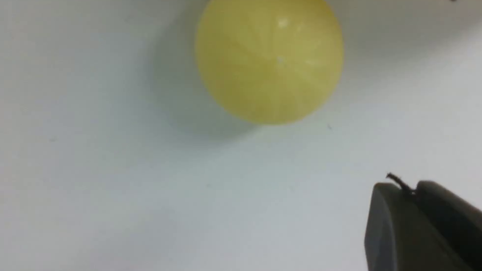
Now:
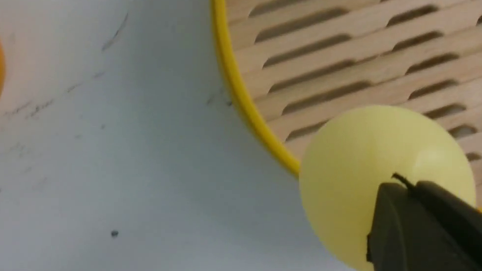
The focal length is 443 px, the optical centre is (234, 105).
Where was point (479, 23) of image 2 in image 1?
out of view
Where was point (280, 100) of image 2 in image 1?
out of view
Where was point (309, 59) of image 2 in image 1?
out of view
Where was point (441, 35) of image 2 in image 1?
out of view
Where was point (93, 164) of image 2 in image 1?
out of view
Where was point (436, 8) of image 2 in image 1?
out of view
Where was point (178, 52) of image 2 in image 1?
out of view
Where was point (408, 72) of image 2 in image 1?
out of view
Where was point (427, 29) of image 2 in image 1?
out of view
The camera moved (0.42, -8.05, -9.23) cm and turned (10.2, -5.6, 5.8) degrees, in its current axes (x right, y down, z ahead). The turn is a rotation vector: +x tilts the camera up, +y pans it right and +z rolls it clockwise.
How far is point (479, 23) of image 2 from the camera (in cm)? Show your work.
Match in image 1: out of view, so can't triangulate
Depth by eye ≈ 24.1 cm
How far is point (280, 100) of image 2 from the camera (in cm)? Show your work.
Match in image 1: out of view, so can't triangulate
Depth by eye ≈ 23.6 cm
